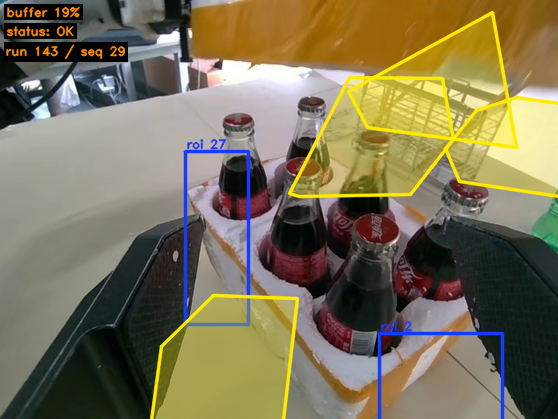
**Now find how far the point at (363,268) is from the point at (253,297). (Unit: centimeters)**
roughly 12.9 centimetres

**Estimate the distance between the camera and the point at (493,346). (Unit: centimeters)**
roughly 7.7 centimetres

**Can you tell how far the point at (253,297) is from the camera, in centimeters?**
roughly 30.4 centimetres

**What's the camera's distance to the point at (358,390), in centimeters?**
roughly 21.0 centimetres

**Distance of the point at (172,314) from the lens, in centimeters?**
roughly 7.7 centimetres

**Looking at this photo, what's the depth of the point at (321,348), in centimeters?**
roughly 23.3 centimetres

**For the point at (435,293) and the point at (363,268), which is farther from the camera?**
the point at (435,293)

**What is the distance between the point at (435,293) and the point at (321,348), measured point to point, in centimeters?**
roughly 9.8 centimetres

